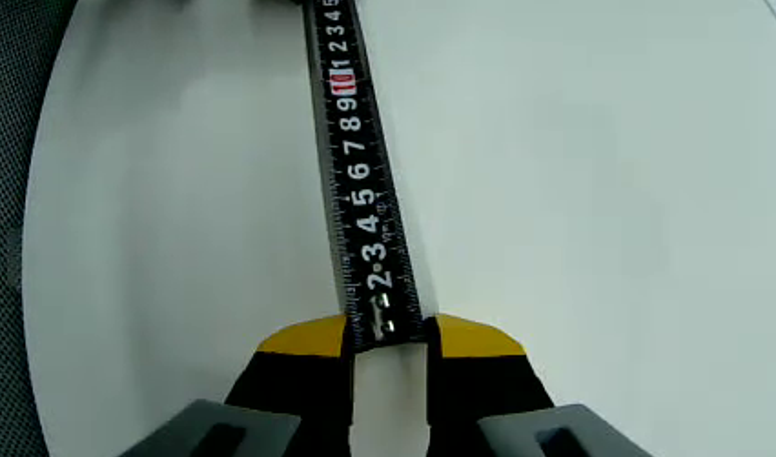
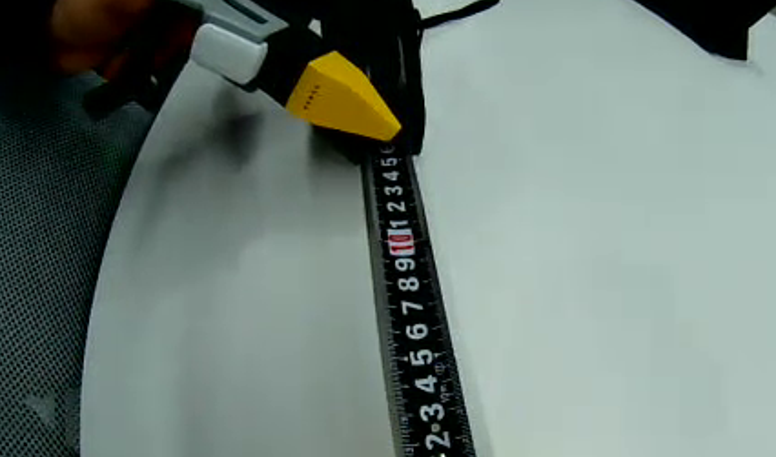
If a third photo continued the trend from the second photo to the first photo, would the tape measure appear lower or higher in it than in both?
Higher
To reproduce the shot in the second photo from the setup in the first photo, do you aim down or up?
Up
